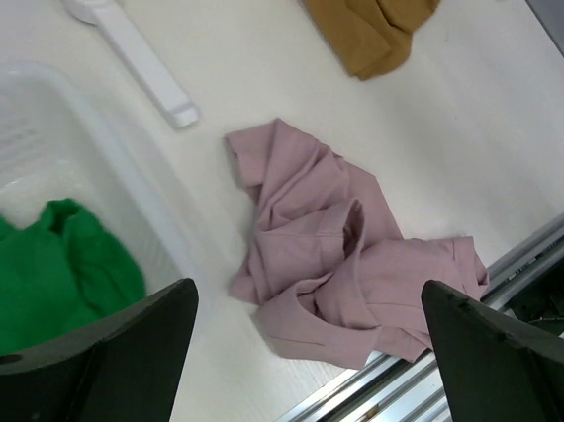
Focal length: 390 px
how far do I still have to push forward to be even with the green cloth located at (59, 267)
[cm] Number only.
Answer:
11.1
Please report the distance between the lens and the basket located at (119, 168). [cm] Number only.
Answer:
30.6
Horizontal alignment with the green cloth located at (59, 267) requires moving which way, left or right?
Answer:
left
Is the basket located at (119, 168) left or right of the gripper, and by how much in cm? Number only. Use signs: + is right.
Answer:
-15.8
